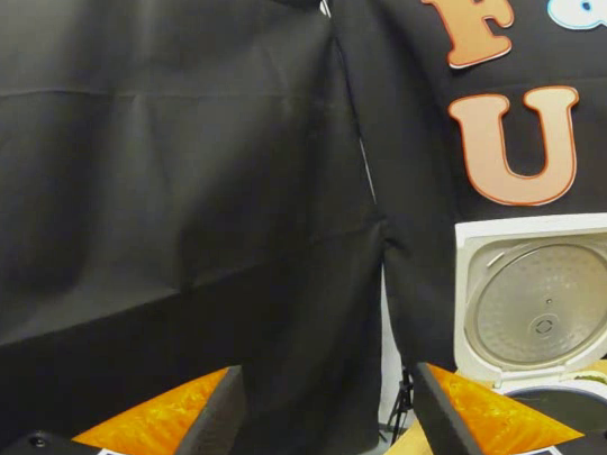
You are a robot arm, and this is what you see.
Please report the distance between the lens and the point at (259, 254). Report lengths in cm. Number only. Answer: 73.1
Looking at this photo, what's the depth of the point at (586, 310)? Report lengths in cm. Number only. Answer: 32.5
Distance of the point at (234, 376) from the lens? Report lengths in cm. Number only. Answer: 13.9
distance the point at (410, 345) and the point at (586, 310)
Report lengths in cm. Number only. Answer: 79.5
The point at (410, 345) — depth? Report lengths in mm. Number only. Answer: 1055
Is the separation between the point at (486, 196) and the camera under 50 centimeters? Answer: No.
